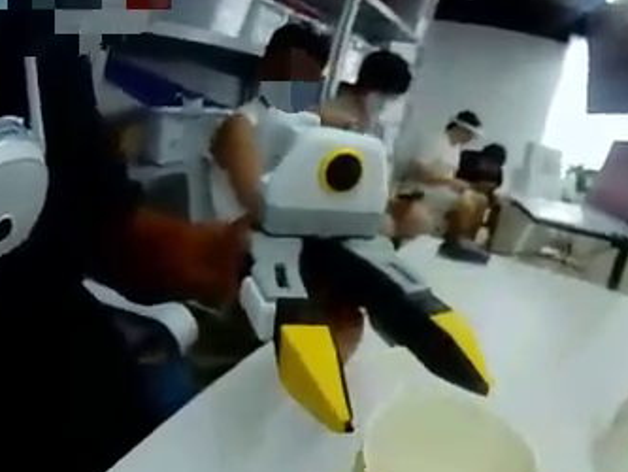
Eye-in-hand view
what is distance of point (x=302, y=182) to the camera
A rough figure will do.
9 in or so.

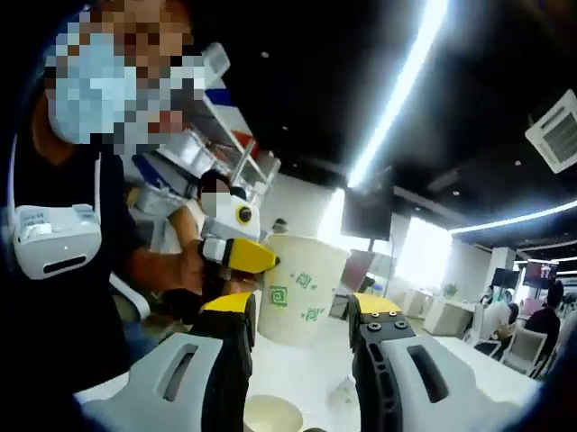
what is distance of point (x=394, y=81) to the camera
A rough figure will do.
57 in or so.

